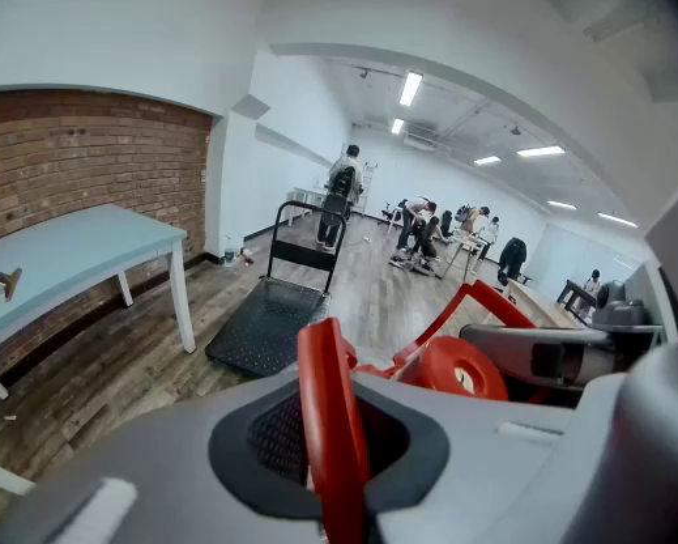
Checking: how far is the red handle strip at column 327, row 421 from my camera right now? Use a full sentence.
The z-distance from the camera to the red handle strip at column 327, row 421 is 0.06 m.

For this image, is point column 345, row 255 less than 1 m away from the camera? Write 1 for yes and 0 for no.
0

what is distance of point column 455, row 149 to the camera
Use a full sentence.
The distance from the camera to point column 455, row 149 is 5.10 m.

Distance to point column 375, row 134 exceeds distance to point column 230, row 151 by how much? Use a full sentence.
From the camera, point column 375, row 134 is more distant than point column 230, row 151 by 4.06 m.

Need depth of point column 294, row 188 from the camera. Use a full sentence.
As far as I can tell, point column 294, row 188 is 3.33 m from the camera.

